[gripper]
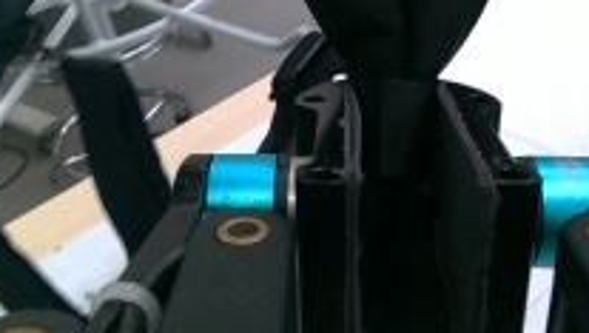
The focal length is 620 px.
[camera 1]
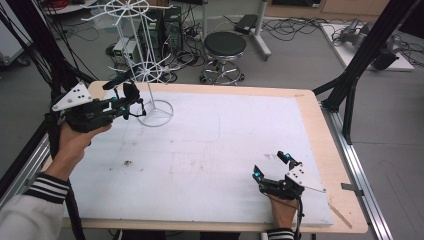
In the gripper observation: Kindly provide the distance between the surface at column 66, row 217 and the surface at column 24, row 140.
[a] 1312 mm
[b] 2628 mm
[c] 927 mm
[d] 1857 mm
a

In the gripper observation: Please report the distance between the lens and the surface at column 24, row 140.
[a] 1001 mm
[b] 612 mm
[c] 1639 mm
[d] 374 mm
c

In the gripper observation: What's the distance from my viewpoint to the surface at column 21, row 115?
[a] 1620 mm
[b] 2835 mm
a

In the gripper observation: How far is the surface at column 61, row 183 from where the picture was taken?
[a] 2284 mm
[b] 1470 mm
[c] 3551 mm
b

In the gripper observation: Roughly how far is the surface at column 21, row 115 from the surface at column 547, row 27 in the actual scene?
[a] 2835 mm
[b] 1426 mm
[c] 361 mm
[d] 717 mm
b

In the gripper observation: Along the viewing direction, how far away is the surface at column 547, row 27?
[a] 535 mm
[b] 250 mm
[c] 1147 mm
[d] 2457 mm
a

